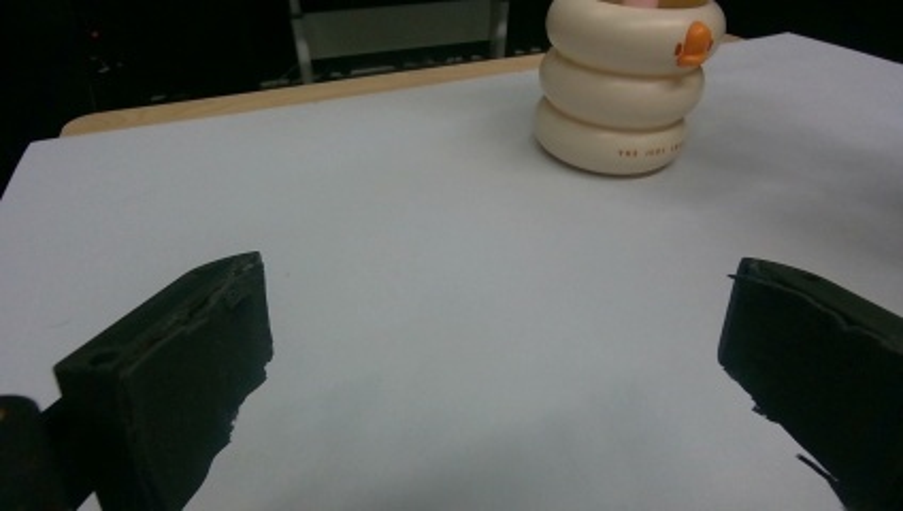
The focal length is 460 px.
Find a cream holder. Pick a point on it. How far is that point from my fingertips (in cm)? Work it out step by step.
Where the fingertips would meet: pixel (490, 286), depth ≈ 11.4 cm
Cream holder: pixel (622, 79), depth ≈ 26.4 cm
Ahead = object depth - fingertip depth = 26.4 - 11.4 = 15.0 cm
Right of the fingertips ≈ 8.9 cm
Down from the fingertips ≈ -10.8 cm
Straight-line distance = sqrt(ahead^2 + right^2 + down^2) = sqrt(15.0^2 + 8.9^2 + (-10.8)^2) = 20.5 cm
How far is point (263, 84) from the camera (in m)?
1.69
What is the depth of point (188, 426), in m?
0.07
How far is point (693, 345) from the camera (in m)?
0.20
